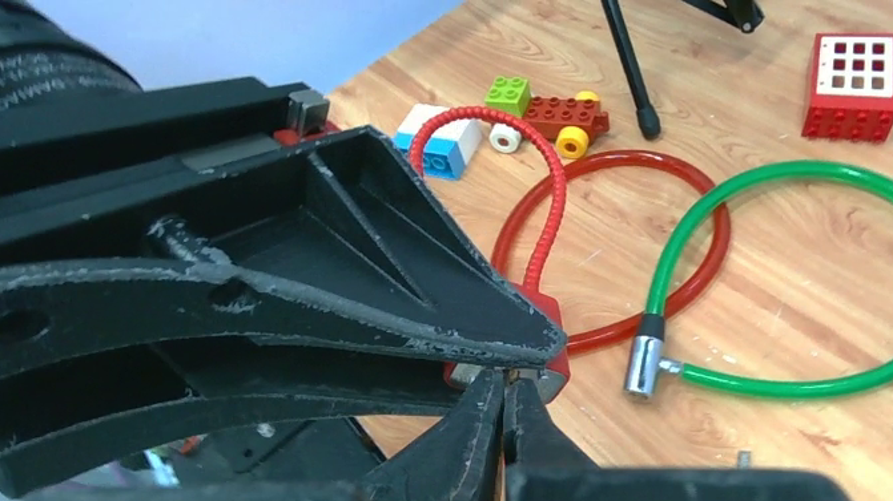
From the hand's current position, the blue block is to the left.
The forward distance from the fingertips along the gripper's axis to the blue block is 351 mm.
